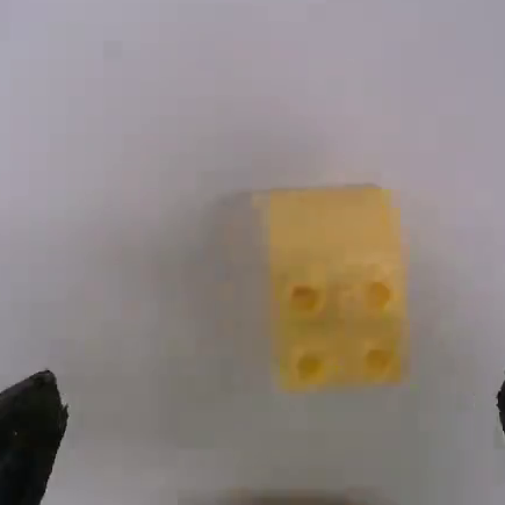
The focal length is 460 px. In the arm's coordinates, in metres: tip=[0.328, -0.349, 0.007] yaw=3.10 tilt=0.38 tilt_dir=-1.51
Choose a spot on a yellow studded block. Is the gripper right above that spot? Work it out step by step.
Yellow studded block: pixel (337, 295)
Spot straight below the gripper: (285, 367)
Error right in the image ≈ 0.012 m
Error up in the image ≈ 0.018 m
Image right, in the arm's axes = (cos(yaw), sin(yaw)) = (cos(3.10), sin(3.10)) = (-0.999, 0.042)
Image up, in the arm's axes = (-sin(yaw), cos(yaw)) = (-0.042, -0.999)
Move = error right * image right + error up * image up = 0.012 * (-0.999, 0.042) + 0.018 * (-0.042, -0.999) = (-0.013, -0.017) m
Target = tip + move = (0.328, -0.349) + (-0.013, -0.017) = (0.315, -0.366) m
Distance to move = sqrt((-0.013)^2 + (-0.017)^2) = 0.021 m
Lined up (within 0.02 m)? 0.021 >= 0.02, so no
